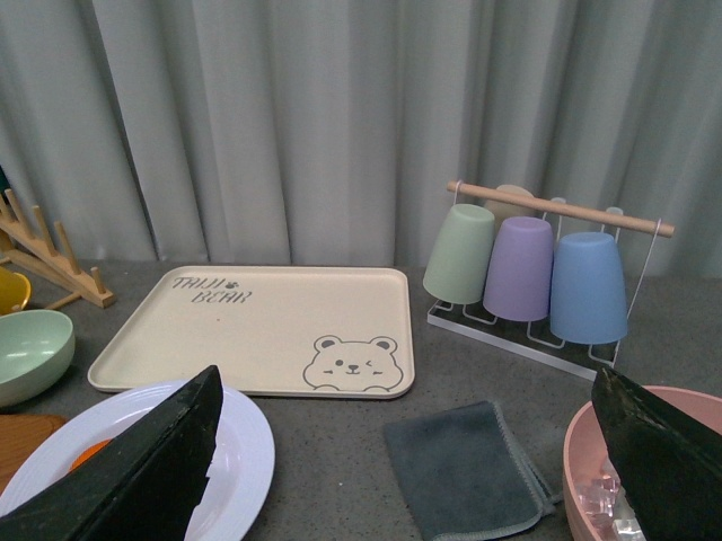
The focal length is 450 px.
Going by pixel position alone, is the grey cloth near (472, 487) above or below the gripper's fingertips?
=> below
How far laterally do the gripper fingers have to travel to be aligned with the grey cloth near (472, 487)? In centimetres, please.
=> right: 8.8 centimeters
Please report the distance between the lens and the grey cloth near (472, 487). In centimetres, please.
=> ~38.9 centimeters
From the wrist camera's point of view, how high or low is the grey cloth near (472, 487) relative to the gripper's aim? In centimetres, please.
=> down: 28.5 centimeters
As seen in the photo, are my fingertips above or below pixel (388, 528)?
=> above
